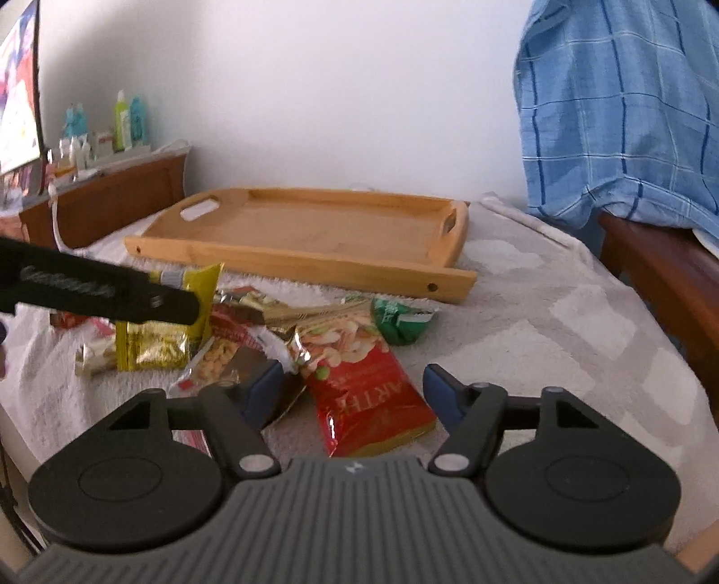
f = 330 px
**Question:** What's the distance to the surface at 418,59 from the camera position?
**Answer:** It's roughly 570 mm from the lens.

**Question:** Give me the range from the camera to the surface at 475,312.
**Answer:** Close to 238 mm.

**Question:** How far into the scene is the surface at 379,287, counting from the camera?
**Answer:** Somewhere near 257 mm.

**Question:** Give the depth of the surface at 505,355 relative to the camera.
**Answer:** The camera is 201 mm from the surface at 505,355.

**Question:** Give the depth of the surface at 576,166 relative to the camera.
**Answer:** Roughly 505 mm.

